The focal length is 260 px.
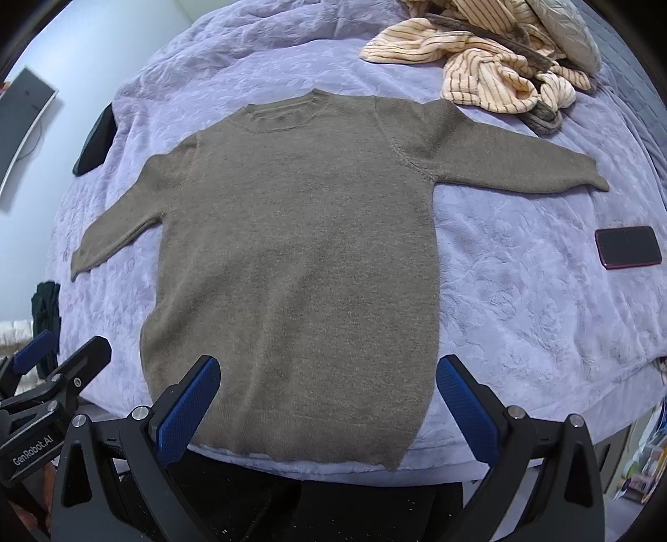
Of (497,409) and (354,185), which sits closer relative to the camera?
(497,409)

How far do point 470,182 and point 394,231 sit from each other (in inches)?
5.28

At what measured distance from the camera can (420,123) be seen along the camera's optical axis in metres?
0.293

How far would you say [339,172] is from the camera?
0.308m

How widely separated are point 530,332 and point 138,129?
89.2 cm

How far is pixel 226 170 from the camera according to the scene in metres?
0.348

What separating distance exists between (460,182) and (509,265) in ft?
0.411

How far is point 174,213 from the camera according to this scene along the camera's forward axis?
355mm

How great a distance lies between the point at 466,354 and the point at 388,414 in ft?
0.356

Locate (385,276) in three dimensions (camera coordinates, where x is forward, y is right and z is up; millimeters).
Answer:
(277, 65, 10)

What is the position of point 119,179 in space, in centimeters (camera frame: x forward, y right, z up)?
(41.7, -49.3, 25.2)

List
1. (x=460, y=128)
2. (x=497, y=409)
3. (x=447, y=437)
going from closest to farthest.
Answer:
(x=497, y=409), (x=447, y=437), (x=460, y=128)

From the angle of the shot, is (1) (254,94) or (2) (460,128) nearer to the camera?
(2) (460,128)

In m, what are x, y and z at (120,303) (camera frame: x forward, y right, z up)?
(0.355, -0.380, -0.034)

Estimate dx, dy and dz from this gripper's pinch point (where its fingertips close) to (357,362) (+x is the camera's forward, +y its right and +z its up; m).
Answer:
(0.127, 0.031, -0.044)

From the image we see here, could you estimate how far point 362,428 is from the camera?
239 millimetres

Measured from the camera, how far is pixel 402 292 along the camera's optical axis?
0.269 meters

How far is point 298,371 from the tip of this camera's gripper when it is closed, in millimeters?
149

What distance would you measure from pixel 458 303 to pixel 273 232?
0.239 metres

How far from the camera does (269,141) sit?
13.49 inches

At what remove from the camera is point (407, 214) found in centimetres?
28.7

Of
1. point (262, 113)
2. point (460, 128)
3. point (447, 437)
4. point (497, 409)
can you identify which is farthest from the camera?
point (262, 113)

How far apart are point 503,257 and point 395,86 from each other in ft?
1.158

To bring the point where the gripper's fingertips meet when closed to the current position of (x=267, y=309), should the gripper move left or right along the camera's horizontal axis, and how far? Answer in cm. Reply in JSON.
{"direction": "left", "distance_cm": 6.9}

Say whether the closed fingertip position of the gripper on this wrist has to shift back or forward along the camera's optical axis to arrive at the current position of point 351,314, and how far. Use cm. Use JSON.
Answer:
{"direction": "forward", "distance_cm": 14.3}

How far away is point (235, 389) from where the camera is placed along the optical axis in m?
0.266

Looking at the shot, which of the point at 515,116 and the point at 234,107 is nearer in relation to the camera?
the point at 515,116
